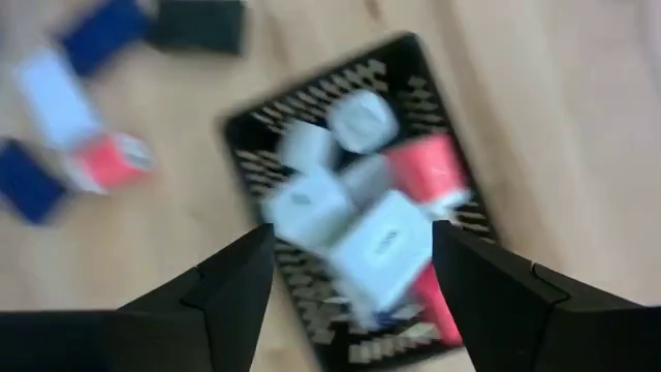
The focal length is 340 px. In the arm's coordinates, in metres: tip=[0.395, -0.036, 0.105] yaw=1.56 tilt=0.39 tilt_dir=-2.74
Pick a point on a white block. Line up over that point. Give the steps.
White block: pixel (379, 256)
Spot straight below the gripper: (369, 224)
Offset right in the image ≈ 0.005 m
Offset up in the image ≈ -0.015 m
Image right, in the arm's axes = (cos(yaw), sin(yaw)) = (cos(1.56), sin(1.56)) = (0.011, 1.000)
Image up, in the arm's axes = (-sin(yaw), cos(yaw)) = (-1.000, 0.011)
Move = offset right × image right + offset up × image up = 0.005 × (0.011, 1.000) + (-0.015) × (-1.000, 0.011) = (0.015, 0.005) m
Target = tip + move = (0.395, -0.036) + (0.015, 0.005) = (0.410, -0.031) m
Distance to move = √(0.015² + 0.005²) = 0.016 m
Already lined up (within 0.02 m)? 0.016 < 0.02, so yes
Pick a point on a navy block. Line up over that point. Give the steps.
Navy block: pixel (33, 191)
Spot straight below the gripper: (369, 224)
Offset right in the image ≈ -0.235 m
Offset up in the image ≈ 0.013 m
Image right, in the arm's axes = (cos(yaw), sin(yaw)) = (cos(1.56), sin(1.56)) = (0.011, 1.000)
Image up, in the arm's axes = (-sin(yaw), cos(yaw)) = (-1.000, 0.011)
Move = offset right × image right + offset up × image up = -0.235 × (0.011, 1.000) + 0.013 × (-1.000, 0.011) = (-0.016, -0.235) m
Target = tip + move = (0.395, -0.036) + (-0.016, -0.235) = (0.379, -0.271) m
Distance to move = √((-0.016)² + (-0.235)²) = 0.236 m
Already lined up (within 0.02 m)? 0.236 ≥ 0.02, so no
